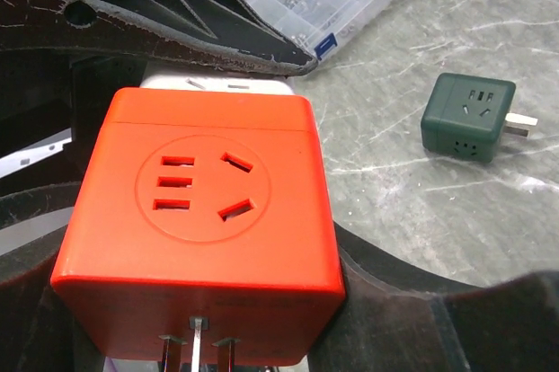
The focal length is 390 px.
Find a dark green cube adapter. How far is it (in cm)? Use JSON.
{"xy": [467, 118], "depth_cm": 31.3}
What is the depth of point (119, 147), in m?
0.097
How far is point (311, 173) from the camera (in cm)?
9.5
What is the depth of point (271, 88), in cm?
13.2
